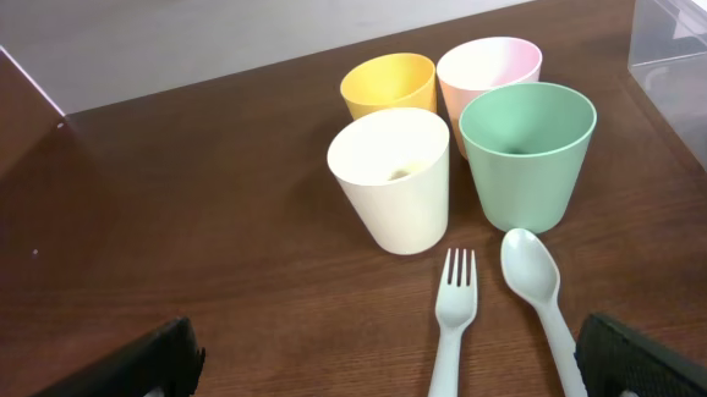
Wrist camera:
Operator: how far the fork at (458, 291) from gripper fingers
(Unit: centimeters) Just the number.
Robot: 16.7
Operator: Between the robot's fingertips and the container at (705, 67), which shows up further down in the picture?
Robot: the robot's fingertips
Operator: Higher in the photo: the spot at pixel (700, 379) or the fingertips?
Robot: the fingertips
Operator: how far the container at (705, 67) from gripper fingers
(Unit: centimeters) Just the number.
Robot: 28.8
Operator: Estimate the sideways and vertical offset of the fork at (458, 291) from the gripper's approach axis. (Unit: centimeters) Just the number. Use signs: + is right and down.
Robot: [4.2, 9.4]
